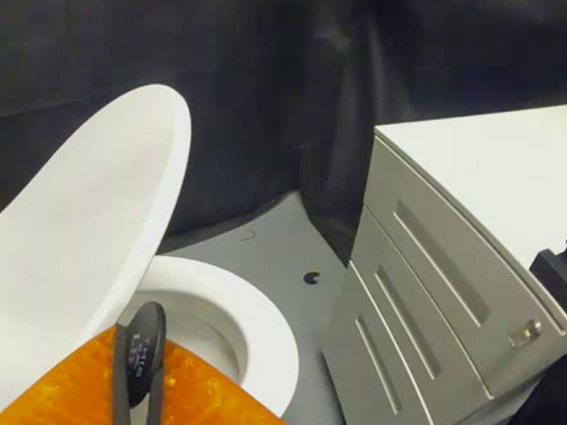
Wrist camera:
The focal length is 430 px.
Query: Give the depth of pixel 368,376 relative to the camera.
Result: ~22.8 in.
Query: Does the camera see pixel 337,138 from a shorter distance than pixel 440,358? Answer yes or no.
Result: No.
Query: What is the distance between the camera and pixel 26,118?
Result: ~33.8 in.
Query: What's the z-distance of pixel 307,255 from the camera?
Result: ~46.6 in.
